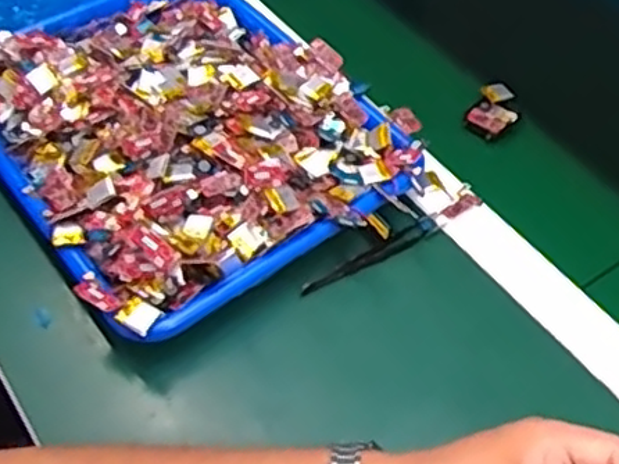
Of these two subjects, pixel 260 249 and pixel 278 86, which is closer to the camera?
pixel 260 249

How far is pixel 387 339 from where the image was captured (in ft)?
1.883

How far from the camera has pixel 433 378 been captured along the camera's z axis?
577 millimetres

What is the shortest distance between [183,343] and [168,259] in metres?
0.063

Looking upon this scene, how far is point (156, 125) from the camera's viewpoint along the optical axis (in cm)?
55.8

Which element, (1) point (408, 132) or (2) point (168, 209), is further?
(1) point (408, 132)

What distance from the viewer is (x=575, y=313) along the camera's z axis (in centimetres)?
54.4

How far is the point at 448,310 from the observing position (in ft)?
1.883

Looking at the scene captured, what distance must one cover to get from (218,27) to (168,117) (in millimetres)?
159

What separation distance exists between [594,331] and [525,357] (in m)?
0.058

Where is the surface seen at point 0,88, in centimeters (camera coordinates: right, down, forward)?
(-23.7, -11.1, 65.3)

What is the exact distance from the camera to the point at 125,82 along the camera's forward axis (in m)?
0.605

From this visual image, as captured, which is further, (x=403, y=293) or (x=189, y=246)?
(x=403, y=293)

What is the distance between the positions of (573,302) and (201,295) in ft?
0.810

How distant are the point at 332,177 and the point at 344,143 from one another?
0.106ft

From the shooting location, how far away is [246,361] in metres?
0.557

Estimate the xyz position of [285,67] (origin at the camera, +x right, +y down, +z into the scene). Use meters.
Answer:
(-0.019, -0.128, 0.641)

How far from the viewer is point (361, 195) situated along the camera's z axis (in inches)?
22.32

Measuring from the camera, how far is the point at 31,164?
60.0cm

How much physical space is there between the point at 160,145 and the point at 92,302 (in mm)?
114

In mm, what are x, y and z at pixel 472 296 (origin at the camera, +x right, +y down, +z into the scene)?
(115, 45, 575)
